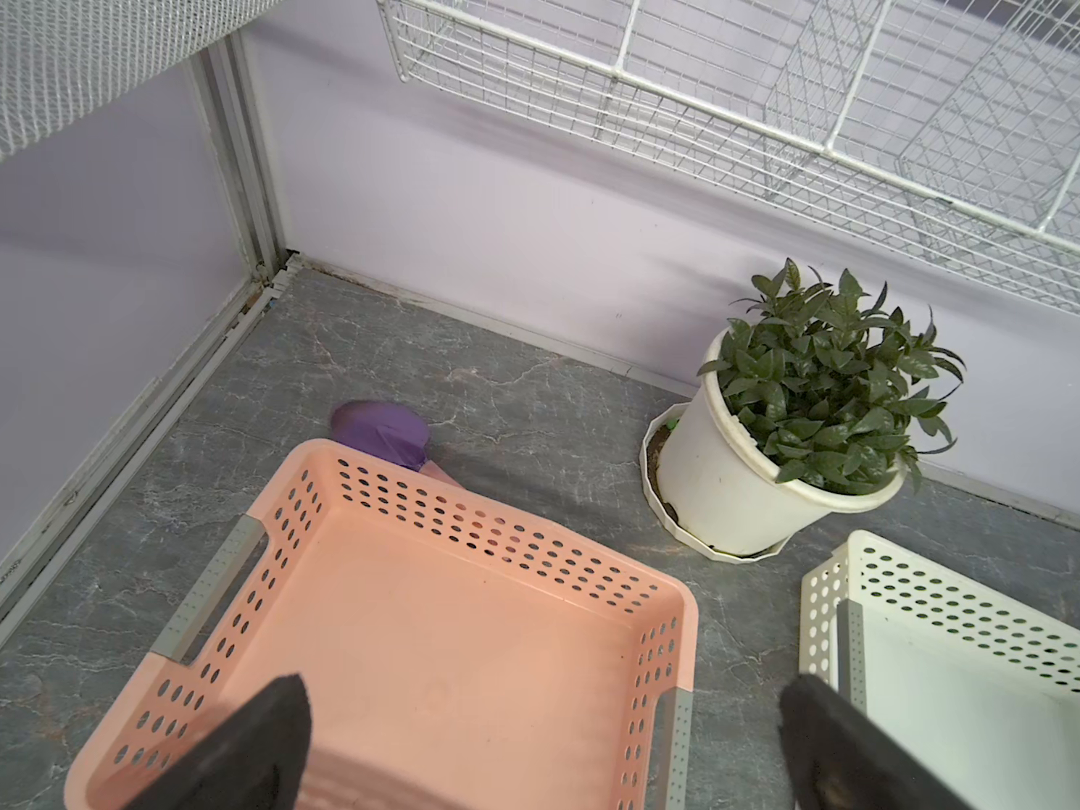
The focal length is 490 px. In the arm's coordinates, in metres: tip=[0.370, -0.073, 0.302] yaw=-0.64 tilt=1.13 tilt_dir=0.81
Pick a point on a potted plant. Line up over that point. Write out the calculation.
Potted plant: pixel (786, 448)
Spot straight below the gripper: (431, 786)
Offset right in the picture ≈ 0.207 m
Offset up in the picture ≈ 0.173 m
Picture right, in the arm's axes = (cos(yaw), sin(yaw)) = (cos(-0.64), sin(-0.64)) = (0.802, -0.597)
Picture up, in the arm's axes = (-sin(yaw), cos(yaw)) = (0.597, 0.802)
Move = offset right * picture right + offset up * picture up = 0.207 * (0.802, -0.597) + 0.173 * (0.597, 0.802) = (0.269, 0.015) m
Goal = tip + move = (0.370, -0.073) + (0.269, 0.015) = (0.639, -0.058) m
Length of the move = sqrt(0.269^2 + 0.015^2) = 0.269 m
Lined up to begin with (within 0.02 m)? 0.269 >= 0.02, so no
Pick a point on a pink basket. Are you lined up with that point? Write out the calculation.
Pink basket: pixel (487, 647)
Spot straight below the gripper: (431, 786)
Offset right in the picture ≈ 0.032 m
Offset up in the picture ≈ 0.082 m
Picture right, in the arm's axes = (cos(yaw), sin(yaw)) = (cos(-0.64), sin(-0.64)) = (0.802, -0.597)
Picture up, in the arm's axes = (-sin(yaw), cos(yaw)) = (0.597, 0.802)
Move = offset right * picture right + offset up * picture up = 0.032 * (0.802, -0.597) + 0.082 * (0.597, 0.802) = (0.075, 0.047) m
Goal = tip + move = (0.370, -0.073) + (0.075, 0.047) = (0.445, -0.026) m
Length of the move = sqrt(0.075^2 + 0.047^2) = 0.089 m
Lined up (within 0.02 m)? 0.089 >= 0.02, so no
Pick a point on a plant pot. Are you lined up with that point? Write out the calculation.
Plant pot: pixel (738, 511)
Spot straight below the gripper: (431, 786)
Offset right in the picture ≈ 0.219 m
Offset up in the picture ≈ 0.169 m
Picture right, in the arm's axes = (cos(yaw), sin(yaw)) = (cos(-0.64), sin(-0.64)) = (0.802, -0.597)
Picture up, in the arm's axes = (-sin(yaw), cos(yaw)) = (0.597, 0.802)
Move = offset right * picture right + offset up * picture up = 0.219 * (0.802, -0.597) + 0.169 * (0.597, 0.802) = (0.277, 0.005) m
Goal = tip + move = (0.370, -0.073) + (0.277, 0.005) = (0.647, -0.068) m
Length of the move = sqrt(0.277^2 + 0.005^2) = 0.277 m
Lined up (within 0.02 m)? 0.277 >= 0.02, so no
